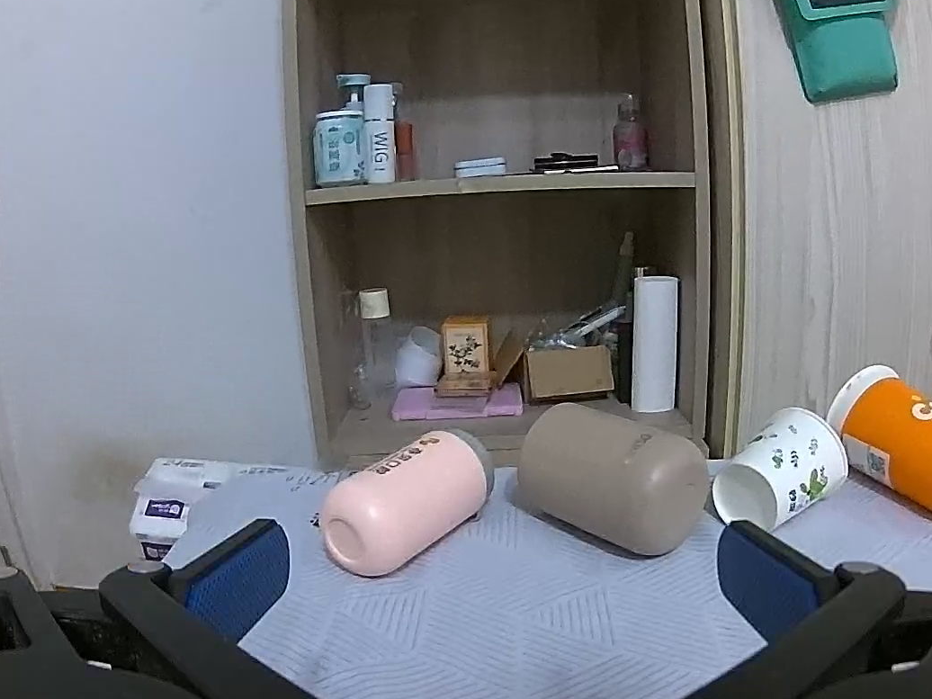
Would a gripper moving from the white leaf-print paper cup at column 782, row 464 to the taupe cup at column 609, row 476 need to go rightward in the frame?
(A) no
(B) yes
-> A
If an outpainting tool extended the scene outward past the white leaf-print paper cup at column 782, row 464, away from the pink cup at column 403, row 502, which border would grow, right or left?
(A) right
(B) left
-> A
